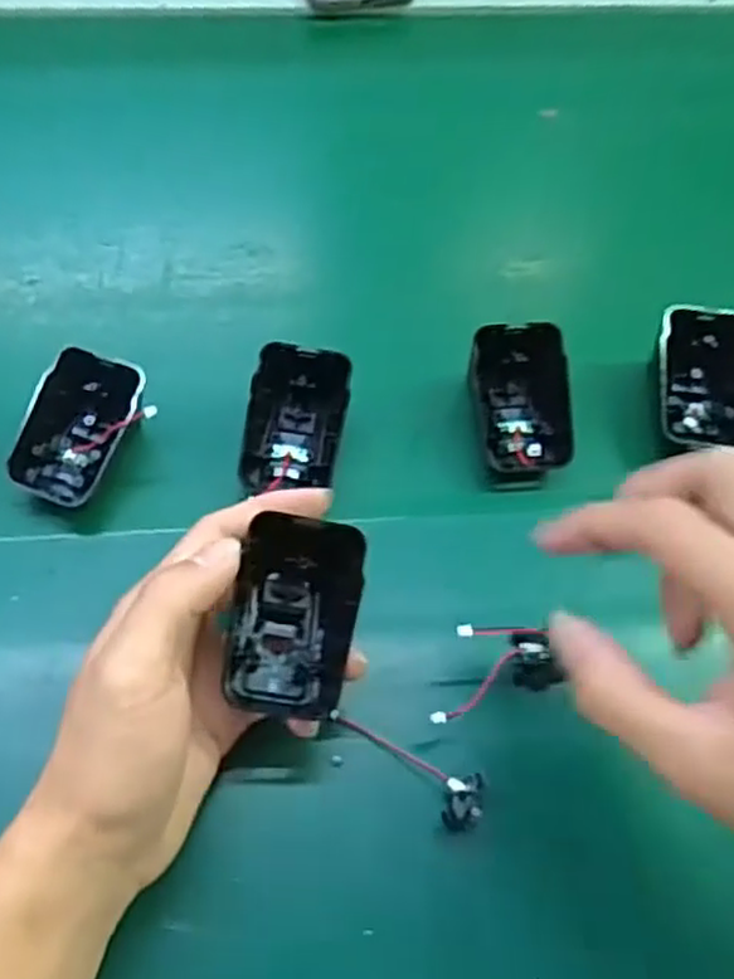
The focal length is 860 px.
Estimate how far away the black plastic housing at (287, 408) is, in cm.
40.3
